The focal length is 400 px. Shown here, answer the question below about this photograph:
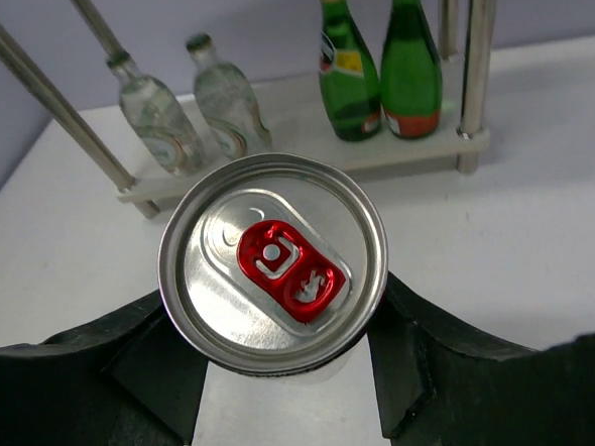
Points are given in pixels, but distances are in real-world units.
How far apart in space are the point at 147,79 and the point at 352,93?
0.23m

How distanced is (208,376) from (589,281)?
0.41 metres

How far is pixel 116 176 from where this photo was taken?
0.54 m

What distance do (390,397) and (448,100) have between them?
1.542 feet

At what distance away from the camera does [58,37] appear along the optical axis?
73.2cm

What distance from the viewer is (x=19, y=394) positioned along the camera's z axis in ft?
0.17

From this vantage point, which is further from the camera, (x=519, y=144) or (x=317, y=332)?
(x=519, y=144)

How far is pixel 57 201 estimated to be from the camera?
2.290 ft

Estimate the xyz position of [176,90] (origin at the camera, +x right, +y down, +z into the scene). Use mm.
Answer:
(-239, -264, 788)

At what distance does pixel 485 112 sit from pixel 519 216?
0.18 meters

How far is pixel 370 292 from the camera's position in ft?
0.28

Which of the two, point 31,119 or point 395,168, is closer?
point 395,168

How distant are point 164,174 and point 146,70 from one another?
31.7cm

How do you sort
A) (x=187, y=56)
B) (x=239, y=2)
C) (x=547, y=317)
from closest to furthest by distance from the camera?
(x=547, y=317) → (x=239, y=2) → (x=187, y=56)

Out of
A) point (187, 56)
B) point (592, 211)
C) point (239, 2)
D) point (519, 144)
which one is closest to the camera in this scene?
point (592, 211)

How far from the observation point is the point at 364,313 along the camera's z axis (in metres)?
0.08

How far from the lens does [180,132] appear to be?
0.49 meters

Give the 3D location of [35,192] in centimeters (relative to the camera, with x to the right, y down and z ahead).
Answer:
(-48.3, -5.7, 73.4)

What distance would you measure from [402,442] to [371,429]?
31.5 cm

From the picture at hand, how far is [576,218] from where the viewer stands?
42.5 cm

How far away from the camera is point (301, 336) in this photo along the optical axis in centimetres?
8.0

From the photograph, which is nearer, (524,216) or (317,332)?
(317,332)

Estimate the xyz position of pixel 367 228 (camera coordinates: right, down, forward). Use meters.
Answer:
(0.016, 0.001, 0.092)
